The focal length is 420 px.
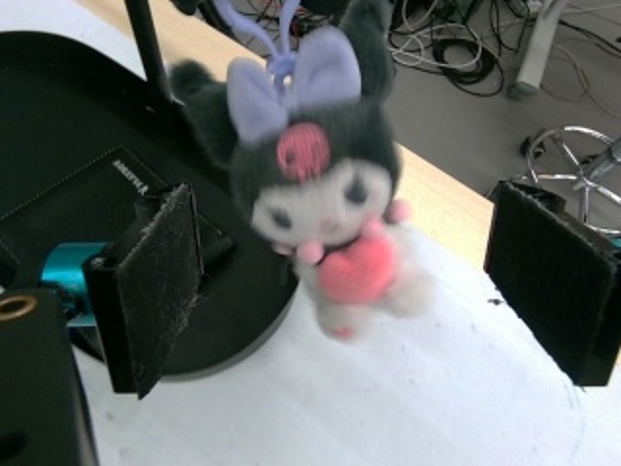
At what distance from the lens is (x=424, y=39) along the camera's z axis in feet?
4.559

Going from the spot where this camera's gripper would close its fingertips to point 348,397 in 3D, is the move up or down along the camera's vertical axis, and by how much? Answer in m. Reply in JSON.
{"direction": "down", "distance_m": 0.088}

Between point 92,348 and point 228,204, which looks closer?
point 92,348

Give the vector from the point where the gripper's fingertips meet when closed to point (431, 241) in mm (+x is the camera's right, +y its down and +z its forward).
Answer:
(77, 0, 186)

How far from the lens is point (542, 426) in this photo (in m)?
0.249

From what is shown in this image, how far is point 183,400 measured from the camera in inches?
9.14

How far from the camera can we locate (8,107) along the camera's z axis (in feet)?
0.999

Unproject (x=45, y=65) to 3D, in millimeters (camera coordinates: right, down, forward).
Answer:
(-203, -129, 320)

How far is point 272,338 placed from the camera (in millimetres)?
254

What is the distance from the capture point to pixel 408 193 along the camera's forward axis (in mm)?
318

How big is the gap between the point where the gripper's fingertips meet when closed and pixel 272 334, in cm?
15.4

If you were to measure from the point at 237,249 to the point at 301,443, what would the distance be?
0.396 feet

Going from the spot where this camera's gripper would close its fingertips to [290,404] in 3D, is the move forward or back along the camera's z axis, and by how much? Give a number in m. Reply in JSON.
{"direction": "forward", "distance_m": 0.126}

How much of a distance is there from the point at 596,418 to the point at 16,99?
44.8cm

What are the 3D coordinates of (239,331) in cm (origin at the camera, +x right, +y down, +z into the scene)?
(-4.1, 5.7, 24.4)

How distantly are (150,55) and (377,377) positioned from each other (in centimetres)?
23.0

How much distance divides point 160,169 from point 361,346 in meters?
0.182

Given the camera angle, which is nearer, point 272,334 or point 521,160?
point 272,334

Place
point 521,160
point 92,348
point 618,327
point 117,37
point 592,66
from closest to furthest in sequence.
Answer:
point 618,327, point 92,348, point 117,37, point 521,160, point 592,66

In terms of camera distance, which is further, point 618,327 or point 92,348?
point 92,348

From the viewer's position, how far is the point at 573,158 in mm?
1113

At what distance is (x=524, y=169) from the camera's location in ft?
3.900

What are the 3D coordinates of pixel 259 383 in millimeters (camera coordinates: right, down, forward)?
(-29, 86, 241)

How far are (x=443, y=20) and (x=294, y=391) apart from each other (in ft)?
4.918

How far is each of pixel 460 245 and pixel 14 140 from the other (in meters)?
0.323

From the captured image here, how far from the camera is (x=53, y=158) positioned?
0.290m

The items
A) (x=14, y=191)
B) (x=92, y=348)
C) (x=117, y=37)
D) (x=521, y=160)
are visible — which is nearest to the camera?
(x=92, y=348)
